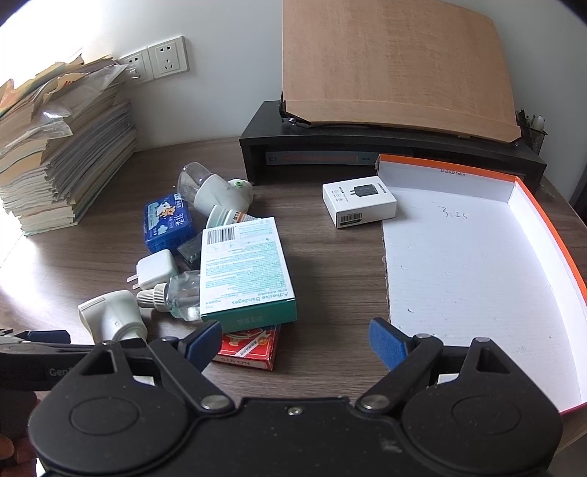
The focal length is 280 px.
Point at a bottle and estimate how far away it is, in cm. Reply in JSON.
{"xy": [217, 191], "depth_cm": 29.0}
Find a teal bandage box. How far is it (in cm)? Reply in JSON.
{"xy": [243, 271], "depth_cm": 20.7}
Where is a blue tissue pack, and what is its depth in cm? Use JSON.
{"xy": [169, 224], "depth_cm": 28.7}
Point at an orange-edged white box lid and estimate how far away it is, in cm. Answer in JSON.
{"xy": [477, 264], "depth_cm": 25.3}
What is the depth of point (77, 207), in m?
0.370
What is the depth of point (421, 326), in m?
0.216
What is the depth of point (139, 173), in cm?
46.7
